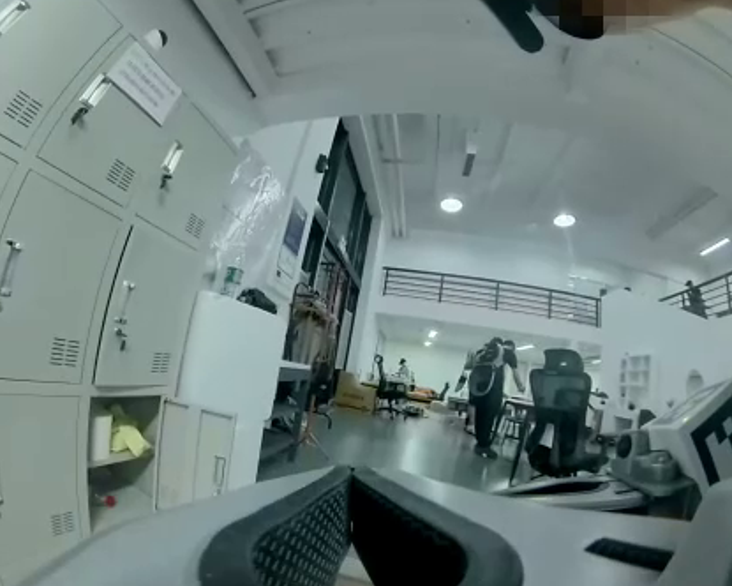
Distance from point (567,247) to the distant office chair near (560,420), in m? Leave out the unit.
5.888
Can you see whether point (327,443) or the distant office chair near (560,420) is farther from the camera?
point (327,443)
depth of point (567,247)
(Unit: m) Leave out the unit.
5.746
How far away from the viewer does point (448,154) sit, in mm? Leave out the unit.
4656
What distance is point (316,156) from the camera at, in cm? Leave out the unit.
257.0
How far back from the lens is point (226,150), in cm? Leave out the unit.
87.5
